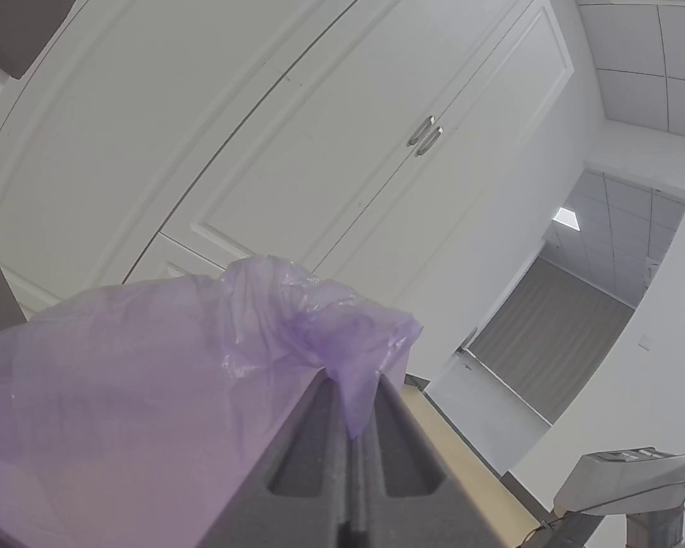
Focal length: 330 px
<question>Tell me the distance between the camera and the point at [471, 248]. [cm] Just the number.</question>
<answer>206.9</answer>
<question>Out of the point at [223, 232] and the point at [551, 80], which one is the farther away?</question>
<answer>point at [551, 80]</answer>
<question>Depth estimate for the point at [633, 64], please. [cm] Just the number.</question>
<answer>150.2</answer>
